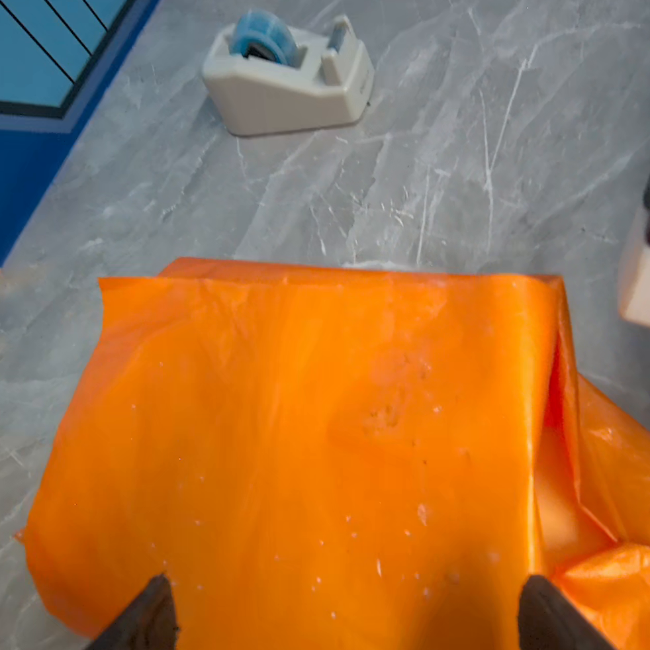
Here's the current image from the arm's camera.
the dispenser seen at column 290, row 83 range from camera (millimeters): 307
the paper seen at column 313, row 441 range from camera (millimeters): 144
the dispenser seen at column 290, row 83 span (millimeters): 121
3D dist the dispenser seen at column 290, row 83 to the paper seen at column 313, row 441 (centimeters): 25.9
